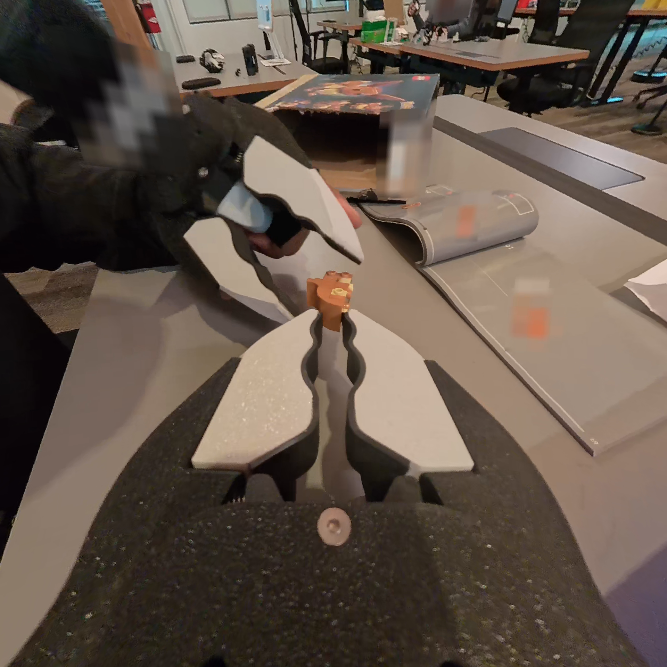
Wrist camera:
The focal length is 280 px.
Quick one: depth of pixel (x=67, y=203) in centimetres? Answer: roughly 25.8 centimetres
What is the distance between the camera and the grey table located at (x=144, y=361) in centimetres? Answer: roughly 22.4 centimetres
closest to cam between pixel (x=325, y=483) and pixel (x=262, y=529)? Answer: pixel (x=262, y=529)
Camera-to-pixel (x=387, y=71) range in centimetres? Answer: roughly 395.1 centimetres
